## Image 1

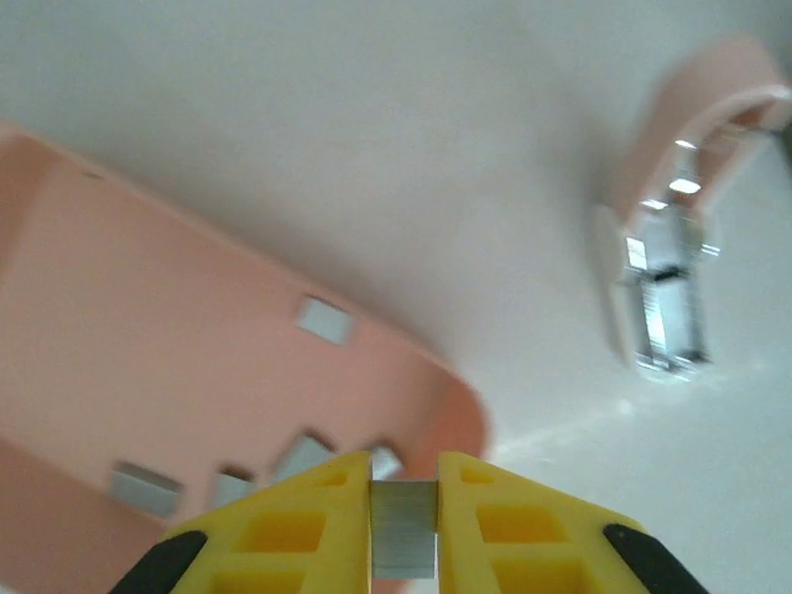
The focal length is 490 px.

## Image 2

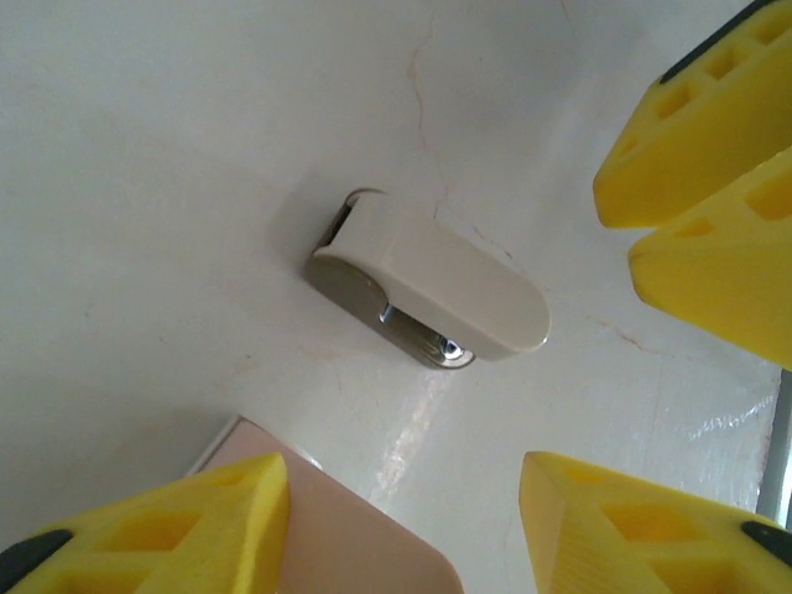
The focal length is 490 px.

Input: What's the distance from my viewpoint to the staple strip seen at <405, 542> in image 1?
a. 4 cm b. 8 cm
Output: b. 8 cm
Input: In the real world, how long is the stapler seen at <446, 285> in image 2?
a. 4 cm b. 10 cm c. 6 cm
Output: c. 6 cm
